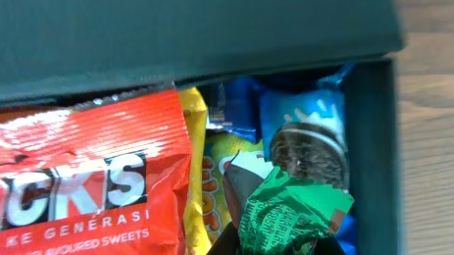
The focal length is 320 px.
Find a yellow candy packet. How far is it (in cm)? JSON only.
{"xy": [191, 101], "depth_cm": 14.1}
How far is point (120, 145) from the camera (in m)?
0.115
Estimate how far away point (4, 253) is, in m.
0.110
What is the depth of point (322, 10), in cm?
10.8
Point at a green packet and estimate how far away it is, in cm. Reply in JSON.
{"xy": [296, 208], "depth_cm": 7.0}
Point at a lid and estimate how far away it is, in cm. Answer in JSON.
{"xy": [85, 21], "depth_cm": 10.8}
